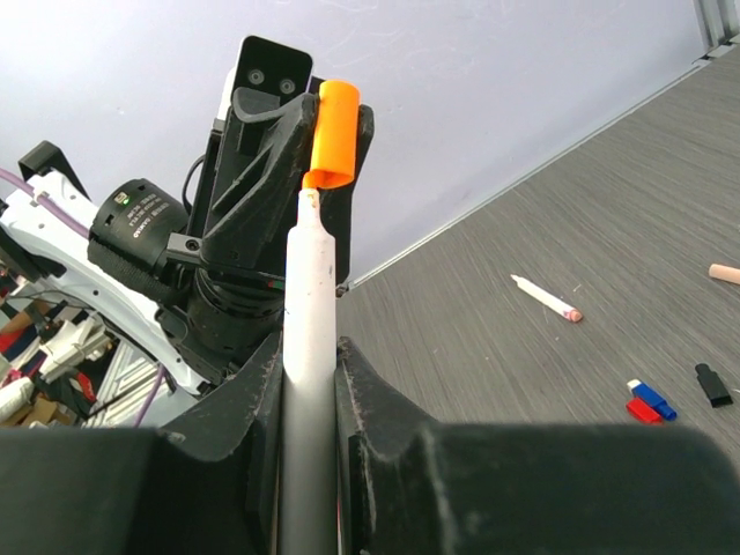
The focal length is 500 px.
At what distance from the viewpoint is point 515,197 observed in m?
0.732

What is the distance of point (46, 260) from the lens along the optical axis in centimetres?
43.0

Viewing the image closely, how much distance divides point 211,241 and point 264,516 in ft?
0.411

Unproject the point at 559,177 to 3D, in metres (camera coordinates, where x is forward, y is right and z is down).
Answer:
(0.707, 0.253, -0.135)

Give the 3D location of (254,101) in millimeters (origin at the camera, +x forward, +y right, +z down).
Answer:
(235, -55, -84)

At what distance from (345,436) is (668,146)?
2.222ft

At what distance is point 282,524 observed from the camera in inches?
3.74

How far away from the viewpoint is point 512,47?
2.382 ft

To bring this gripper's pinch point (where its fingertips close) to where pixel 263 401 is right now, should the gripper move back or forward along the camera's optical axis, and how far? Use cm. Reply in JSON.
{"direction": "back", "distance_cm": 5.7}

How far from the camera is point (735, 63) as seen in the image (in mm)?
670

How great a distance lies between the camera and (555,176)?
714 millimetres

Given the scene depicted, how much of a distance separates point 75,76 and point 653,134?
0.758 metres

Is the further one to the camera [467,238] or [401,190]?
[401,190]

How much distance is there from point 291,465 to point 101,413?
3.631 ft

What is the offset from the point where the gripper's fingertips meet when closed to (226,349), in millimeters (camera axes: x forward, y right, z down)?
(153, -70, 25)

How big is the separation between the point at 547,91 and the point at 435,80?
0.171 meters

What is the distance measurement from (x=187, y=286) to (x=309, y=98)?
184mm

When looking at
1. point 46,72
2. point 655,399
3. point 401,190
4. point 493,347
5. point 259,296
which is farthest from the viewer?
point 401,190

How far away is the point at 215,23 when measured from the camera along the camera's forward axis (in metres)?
0.641

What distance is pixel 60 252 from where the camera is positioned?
14.90 inches

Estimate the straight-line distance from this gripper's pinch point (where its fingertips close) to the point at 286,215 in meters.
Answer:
0.067

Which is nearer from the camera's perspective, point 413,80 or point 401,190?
point 413,80

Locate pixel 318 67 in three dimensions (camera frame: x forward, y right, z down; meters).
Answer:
(0.694, -0.073, -0.292)

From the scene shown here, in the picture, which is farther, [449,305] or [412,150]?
[412,150]

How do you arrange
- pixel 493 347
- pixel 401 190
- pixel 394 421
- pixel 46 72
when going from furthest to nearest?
pixel 401 190 → pixel 46 72 → pixel 493 347 → pixel 394 421

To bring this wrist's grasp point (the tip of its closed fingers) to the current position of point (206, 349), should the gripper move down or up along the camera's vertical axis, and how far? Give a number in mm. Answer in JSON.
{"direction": "down", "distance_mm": 28}

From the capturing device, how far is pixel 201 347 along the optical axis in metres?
0.321
